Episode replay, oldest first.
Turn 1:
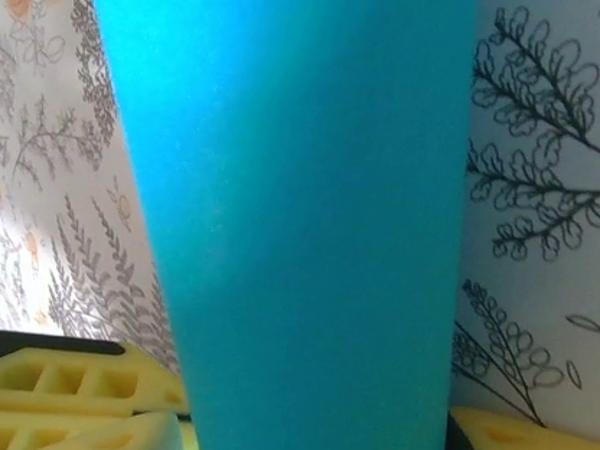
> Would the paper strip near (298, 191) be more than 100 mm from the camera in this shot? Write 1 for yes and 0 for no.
0
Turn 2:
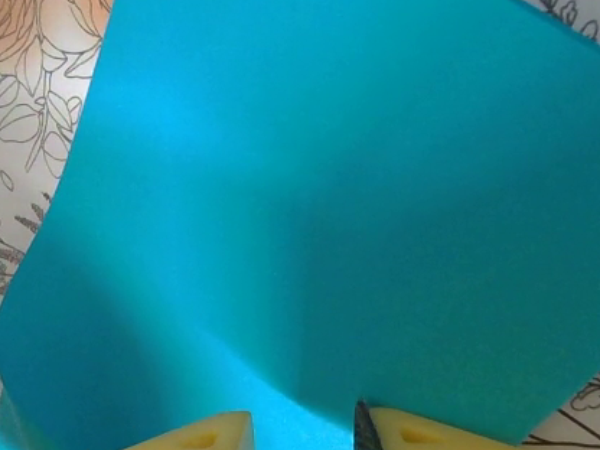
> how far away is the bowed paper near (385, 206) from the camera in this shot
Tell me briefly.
Somewhere near 81 mm.
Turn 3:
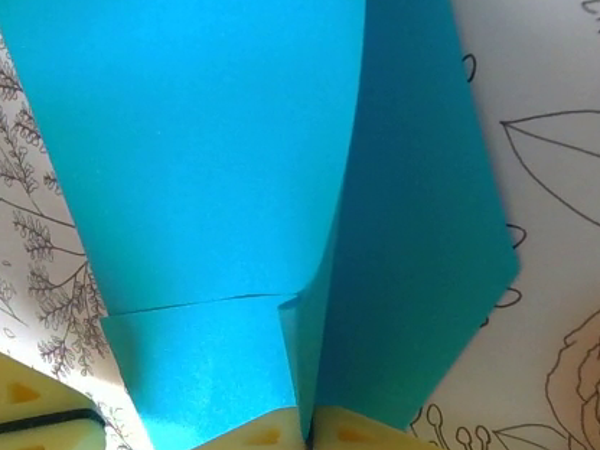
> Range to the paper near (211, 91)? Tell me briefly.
Somewhere near 97 mm.
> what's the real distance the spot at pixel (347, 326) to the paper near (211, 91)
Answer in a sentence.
The distance is about 46 mm.
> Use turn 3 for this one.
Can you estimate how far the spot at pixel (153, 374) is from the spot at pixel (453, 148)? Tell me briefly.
Looks like 91 mm.
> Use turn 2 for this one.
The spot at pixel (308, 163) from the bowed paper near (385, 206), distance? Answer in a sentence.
I get 14 mm.
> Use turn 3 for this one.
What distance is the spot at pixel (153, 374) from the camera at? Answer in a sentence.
I'd say 131 mm.
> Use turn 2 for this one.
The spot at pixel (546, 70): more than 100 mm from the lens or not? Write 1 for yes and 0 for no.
0
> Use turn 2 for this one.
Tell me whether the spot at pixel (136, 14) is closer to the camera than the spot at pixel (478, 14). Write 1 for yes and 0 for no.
0
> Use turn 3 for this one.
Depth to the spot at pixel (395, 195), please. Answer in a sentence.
That's 80 mm.
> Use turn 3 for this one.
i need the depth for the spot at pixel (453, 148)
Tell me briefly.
About 74 mm.
